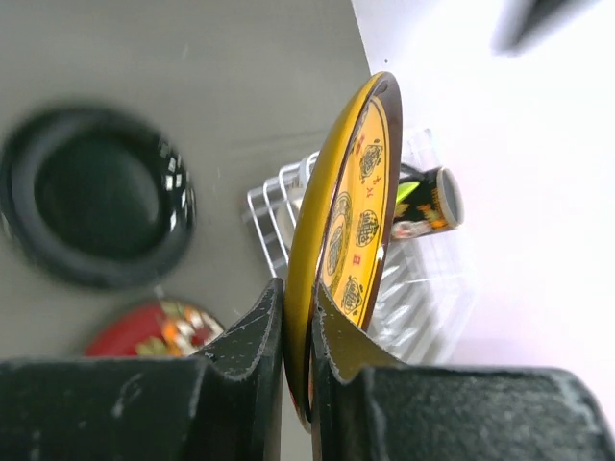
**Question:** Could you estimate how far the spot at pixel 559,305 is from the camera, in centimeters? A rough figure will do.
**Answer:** 68 centimeters

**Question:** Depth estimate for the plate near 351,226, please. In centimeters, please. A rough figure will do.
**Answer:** 21 centimeters

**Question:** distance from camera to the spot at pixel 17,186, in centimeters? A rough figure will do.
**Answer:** 24 centimeters

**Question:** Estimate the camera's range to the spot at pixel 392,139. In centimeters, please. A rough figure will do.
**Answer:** 20 centimeters

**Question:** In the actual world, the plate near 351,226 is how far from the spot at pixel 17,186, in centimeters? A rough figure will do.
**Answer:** 22 centimeters

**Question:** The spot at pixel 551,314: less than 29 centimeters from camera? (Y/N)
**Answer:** N

